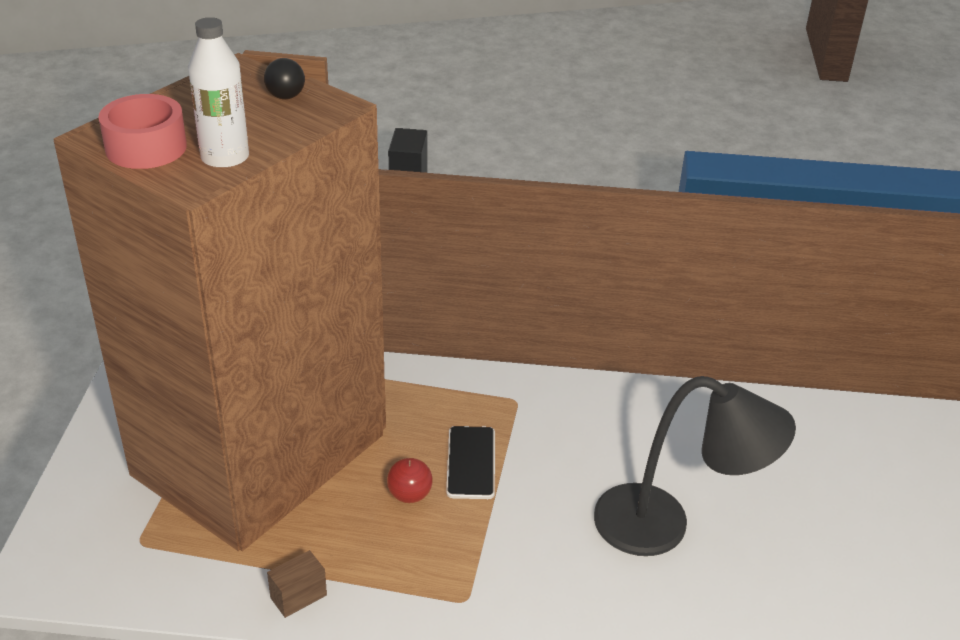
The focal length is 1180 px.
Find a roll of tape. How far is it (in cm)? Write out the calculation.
Location: (144, 141)
Opposite edges: (102, 137), (183, 125)
Size in the image = √((183 - 102)² + (137 - 125)²) = 82 px
Actual size ≈ 9.5 cm
Distance = focal length × actual size / size in the image = 1180 × 9.5 / 82 = 136.7 cm
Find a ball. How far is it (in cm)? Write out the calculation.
Location: (284, 78)
Opposite edges: (284, 58), (284, 99)
Size in the image = 99 - 58 = 41 px
Actual size ≈ 5.2 cm
Distance = focal length × actual size / size in the image = 1180 × 5.2 / 41 = 149.7 cm
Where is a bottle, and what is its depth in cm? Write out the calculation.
Location: (217, 97)
Opposite edges: (207, 17), (227, 166)
Size in the image = √((227 - 207)² + (166 - 17)²) = 150 px
Actual size ≈ 17.8 cm
Distance = focal length × actual size / size in the image = 1180 × 17.8 / 150 = 140.0 cm
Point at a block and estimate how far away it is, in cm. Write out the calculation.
Location: (297, 583)
Opposite edges: (270, 598), (324, 569)
Size in the image = √((324 - 270)² + (598 - 569)²) = 61 px
Actual size ≈ 8.6 cm
Distance = focal length × actual size / size in the image = 1180 × 8.6 / 61 = 166.4 cm
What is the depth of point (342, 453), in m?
1.837
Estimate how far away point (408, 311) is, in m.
2.366
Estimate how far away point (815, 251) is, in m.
2.183
